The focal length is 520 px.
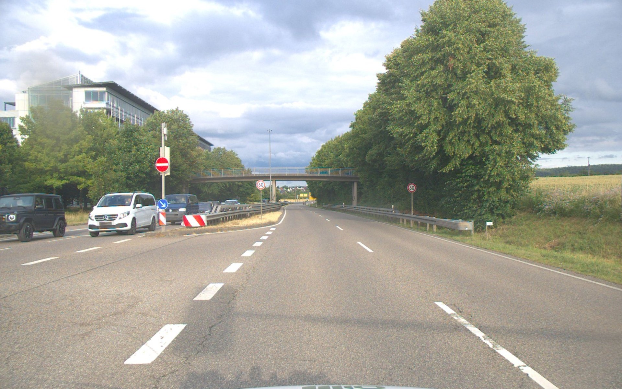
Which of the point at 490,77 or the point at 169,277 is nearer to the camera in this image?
the point at 169,277

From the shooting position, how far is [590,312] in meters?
7.30

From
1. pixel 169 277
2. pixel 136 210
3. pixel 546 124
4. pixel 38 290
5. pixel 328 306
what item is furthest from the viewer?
pixel 546 124

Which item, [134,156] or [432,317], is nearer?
[432,317]

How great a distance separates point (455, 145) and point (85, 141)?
148ft

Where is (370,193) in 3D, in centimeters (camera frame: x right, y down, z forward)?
(809, 28, 7823)

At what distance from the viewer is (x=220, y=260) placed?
13022 mm

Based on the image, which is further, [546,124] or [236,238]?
[546,124]

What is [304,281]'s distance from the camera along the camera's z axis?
382 inches

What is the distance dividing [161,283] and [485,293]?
563cm

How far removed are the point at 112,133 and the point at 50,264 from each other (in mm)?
56041

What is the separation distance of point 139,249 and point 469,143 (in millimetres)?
17845

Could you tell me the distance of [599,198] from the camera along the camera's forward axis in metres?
19.8

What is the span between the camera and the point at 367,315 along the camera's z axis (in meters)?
6.95

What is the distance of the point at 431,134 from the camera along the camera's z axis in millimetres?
26707

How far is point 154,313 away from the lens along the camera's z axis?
6950 millimetres

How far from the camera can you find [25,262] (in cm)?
1307

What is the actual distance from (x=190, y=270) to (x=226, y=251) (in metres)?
3.97

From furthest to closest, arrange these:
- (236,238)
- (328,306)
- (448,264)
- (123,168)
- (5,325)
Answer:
(123,168)
(236,238)
(448,264)
(328,306)
(5,325)

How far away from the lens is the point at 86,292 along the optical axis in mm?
8579

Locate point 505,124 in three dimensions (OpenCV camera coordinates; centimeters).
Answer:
(913, -306, 2520)

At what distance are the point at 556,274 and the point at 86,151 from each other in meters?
56.6

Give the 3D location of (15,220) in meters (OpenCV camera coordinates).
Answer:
(-12.35, 1.14, 21.49)
